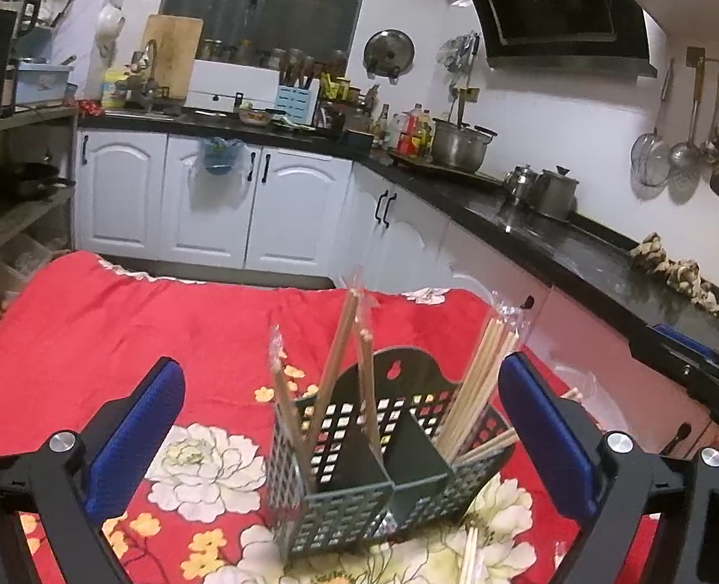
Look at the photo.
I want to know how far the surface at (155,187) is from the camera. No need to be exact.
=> 144cm
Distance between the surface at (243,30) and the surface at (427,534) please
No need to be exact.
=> 238cm
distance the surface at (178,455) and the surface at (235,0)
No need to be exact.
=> 237cm
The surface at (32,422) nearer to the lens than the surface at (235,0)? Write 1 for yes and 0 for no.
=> 1
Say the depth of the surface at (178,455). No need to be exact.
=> 30cm
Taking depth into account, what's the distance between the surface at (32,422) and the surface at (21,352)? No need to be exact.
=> 11cm
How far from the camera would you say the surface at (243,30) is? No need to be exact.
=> 178cm
